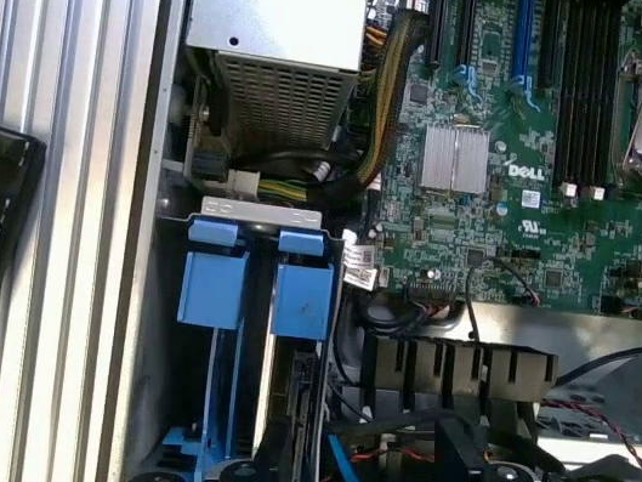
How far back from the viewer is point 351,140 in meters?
0.288

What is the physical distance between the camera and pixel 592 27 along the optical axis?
32.8 cm

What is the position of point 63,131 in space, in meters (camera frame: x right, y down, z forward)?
(-0.174, -0.074, 0.323)

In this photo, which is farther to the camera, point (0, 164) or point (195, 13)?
point (0, 164)

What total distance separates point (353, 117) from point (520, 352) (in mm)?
174

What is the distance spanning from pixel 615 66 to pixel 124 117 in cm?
34.3

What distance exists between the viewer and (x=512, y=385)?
0.796ft

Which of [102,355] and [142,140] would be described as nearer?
[142,140]

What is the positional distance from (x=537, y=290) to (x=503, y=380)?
0.337 ft

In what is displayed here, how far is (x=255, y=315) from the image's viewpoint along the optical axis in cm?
19.5

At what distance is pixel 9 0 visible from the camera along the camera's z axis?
0.322 m

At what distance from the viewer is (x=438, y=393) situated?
0.784 ft

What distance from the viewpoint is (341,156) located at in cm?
23.8

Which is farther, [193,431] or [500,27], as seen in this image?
[500,27]

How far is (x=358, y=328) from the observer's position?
1.025 feet

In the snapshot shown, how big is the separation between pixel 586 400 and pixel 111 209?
0.340m

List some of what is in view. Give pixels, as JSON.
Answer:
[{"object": "blue disk wire", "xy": [346, 471]}]

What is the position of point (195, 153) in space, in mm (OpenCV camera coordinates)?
(-49, -34, 188)
